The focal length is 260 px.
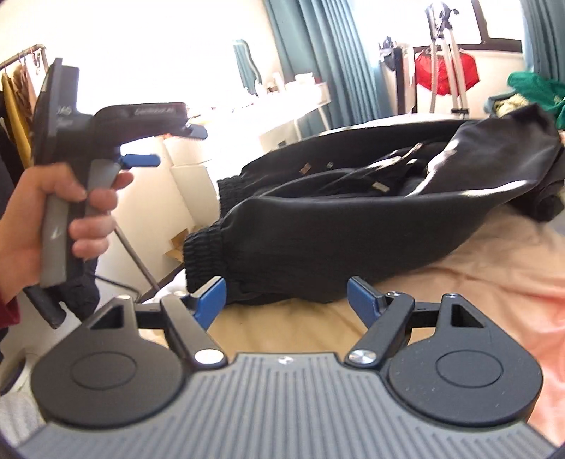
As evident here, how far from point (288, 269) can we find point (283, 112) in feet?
4.621

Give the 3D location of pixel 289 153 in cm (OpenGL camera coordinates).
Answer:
(0.1, 13.3, -52.3)

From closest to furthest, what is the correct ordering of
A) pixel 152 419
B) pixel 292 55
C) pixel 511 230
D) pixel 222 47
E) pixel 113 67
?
pixel 152 419 < pixel 511 230 < pixel 113 67 < pixel 222 47 < pixel 292 55

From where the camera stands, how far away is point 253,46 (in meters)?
1.700

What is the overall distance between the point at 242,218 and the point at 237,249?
0.119ft

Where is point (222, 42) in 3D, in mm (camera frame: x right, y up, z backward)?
(-453, 1222, -1488)

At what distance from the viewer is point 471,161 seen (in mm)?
279

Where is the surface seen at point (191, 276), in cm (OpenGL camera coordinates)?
(-11.0, -6.5, -28.2)

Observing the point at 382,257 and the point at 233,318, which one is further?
the point at 233,318

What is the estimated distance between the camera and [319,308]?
27.9cm

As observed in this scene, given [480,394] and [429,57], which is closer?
[480,394]

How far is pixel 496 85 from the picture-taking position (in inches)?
45.26

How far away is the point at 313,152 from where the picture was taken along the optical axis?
502 mm

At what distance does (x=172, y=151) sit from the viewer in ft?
4.324

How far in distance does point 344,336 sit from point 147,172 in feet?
4.643

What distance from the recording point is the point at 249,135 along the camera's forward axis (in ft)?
4.368

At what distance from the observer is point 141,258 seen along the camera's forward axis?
1.322 m

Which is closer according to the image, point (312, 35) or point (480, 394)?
point (480, 394)

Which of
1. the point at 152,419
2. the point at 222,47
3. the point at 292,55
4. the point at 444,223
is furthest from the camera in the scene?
the point at 292,55

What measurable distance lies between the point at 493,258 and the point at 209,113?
4.146 feet

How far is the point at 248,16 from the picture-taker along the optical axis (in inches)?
62.88

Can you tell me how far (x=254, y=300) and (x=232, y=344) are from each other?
0.196ft

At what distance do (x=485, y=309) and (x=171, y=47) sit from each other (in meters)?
1.794
